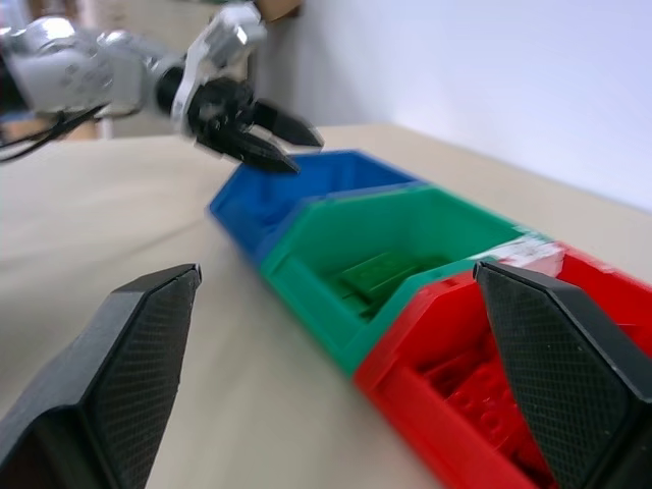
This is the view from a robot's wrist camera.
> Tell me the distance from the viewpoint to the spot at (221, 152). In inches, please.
13.7 inches
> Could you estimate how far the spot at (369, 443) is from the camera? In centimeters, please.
21.3 centimeters
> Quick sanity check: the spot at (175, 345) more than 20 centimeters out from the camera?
no
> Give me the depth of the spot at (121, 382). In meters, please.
0.062 meters
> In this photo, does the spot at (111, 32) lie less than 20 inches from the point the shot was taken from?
yes
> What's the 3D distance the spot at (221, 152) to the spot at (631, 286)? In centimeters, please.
31.5 centimeters
